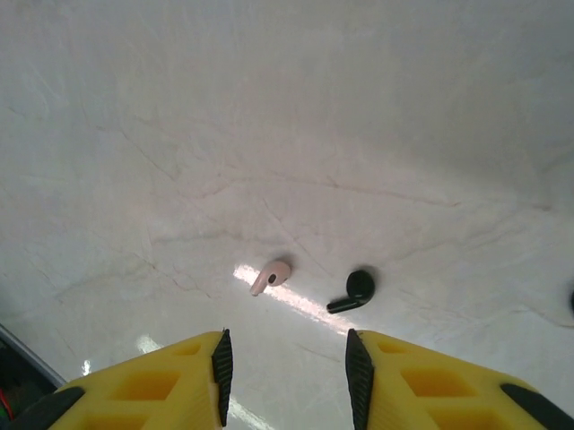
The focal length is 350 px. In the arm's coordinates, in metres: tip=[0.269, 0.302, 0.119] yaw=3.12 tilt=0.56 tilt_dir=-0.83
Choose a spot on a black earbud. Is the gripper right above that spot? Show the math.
Black earbud: at (354, 290)
Where the gripper would land: (364, 270)
Error right in the image ≈ -0.005 m
Error up in the image ≈ -0.010 m
Image right, in the arm's axes = (cos(yaw), sin(yaw)) = (cos(3.12), sin(3.12)) = (-1.000, 0.022)
Image up, in the arm's axes = (-sin(yaw), cos(yaw)) = (-0.022, -1.000)
Move = error right × image right + error up × image up = -0.005 × (-1.000, 0.022) + (-0.010) × (-0.022, -1.000) = (0.005, 0.010) m
Goal = tip + move = (0.269, 0.302) + (0.005, 0.010) = (0.274, 0.312) m
Length of the move = √(0.005² + 0.010²) = 0.011 m
Lined up (within 0.02 m)? 0.011 < 0.02, so yes
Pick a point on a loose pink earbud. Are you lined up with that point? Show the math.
Loose pink earbud: at (271, 277)
Where the gripper would land: (364, 270)
Error right in the image ≈ -0.053 m
Error up in the image ≈ -0.007 m
Image right, in the arm's axes = (cos(yaw), sin(yaw)) = (cos(3.12), sin(3.12)) = (-1.000, 0.022)
Image up, in the arm's axes = (-sin(yaw), cos(yaw)) = (-0.022, -1.000)
Move = error right × image right + error up × image up = -0.053 × (-1.000, 0.022) + (-0.007) × (-0.022, -1.000) = (0.053, 0.006) m
Goal = tip + move = (0.269, 0.302) + (0.053, 0.006) = (0.322, 0.308) m
Length of the move = √(0.053² + 0.006²) = 0.053 m
Lined up (within 0.02 m)? 0.053 ≥ 0.02, so no
